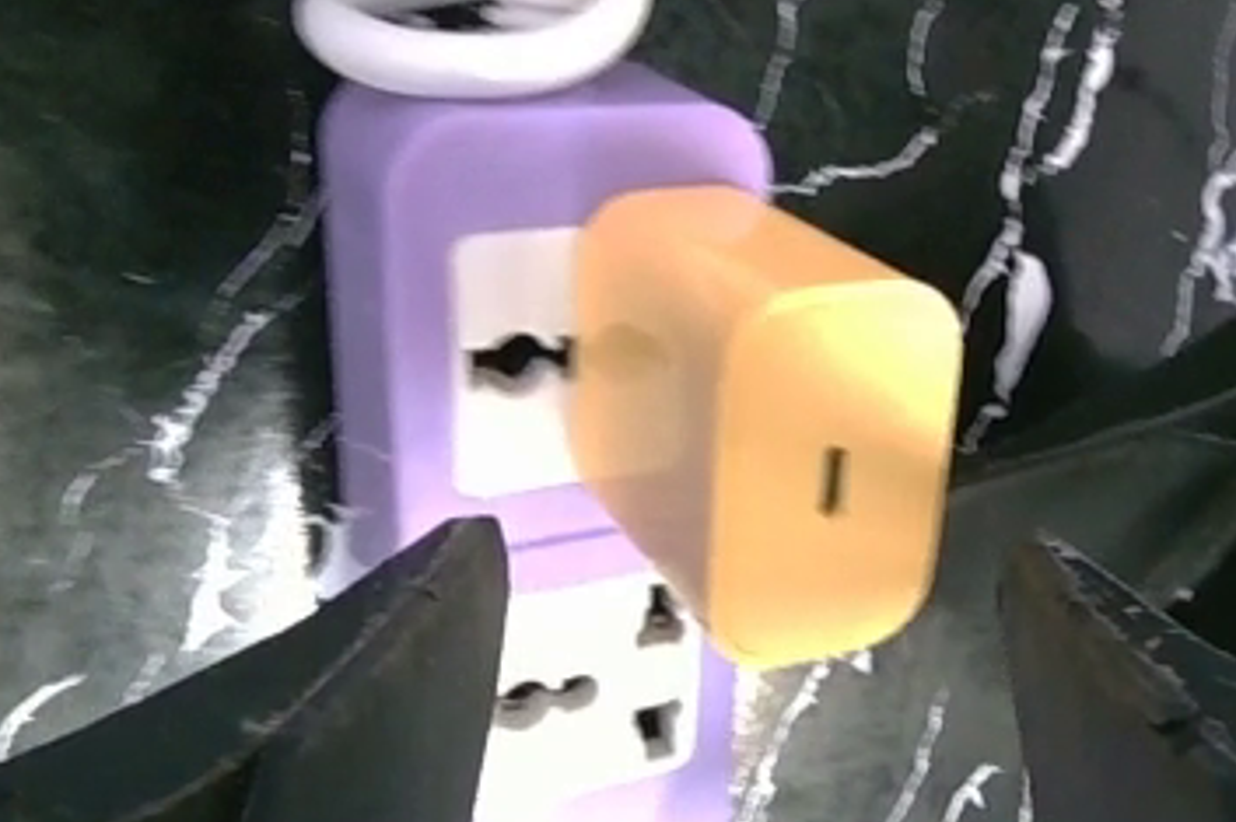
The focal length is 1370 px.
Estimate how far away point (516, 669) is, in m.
0.18
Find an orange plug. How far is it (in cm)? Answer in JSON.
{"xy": [768, 424], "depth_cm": 13.5}
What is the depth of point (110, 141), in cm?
17.5
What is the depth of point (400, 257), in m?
0.16
